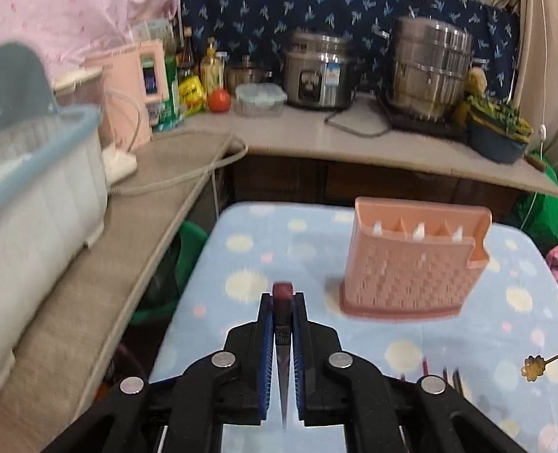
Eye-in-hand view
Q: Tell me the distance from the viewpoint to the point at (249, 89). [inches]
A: 36 in
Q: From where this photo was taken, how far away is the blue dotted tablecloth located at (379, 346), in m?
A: 0.34 m
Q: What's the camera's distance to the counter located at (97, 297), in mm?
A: 314 mm
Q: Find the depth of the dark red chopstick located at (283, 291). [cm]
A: 12 cm
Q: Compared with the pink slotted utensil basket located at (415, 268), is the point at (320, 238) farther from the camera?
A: yes
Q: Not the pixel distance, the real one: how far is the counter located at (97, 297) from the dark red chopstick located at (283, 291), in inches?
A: 12 in
